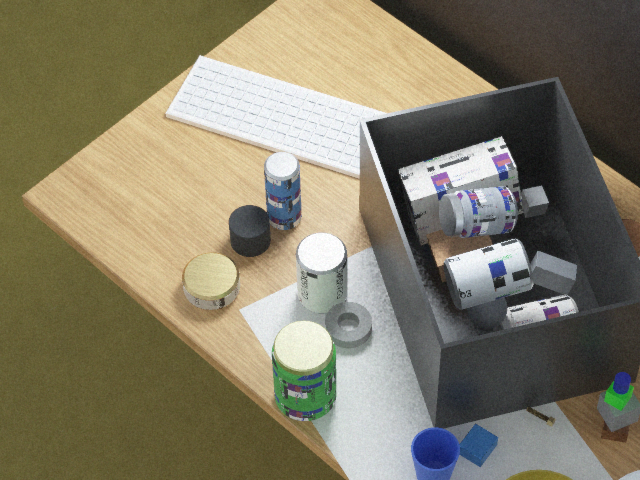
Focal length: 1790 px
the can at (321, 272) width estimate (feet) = 0.2
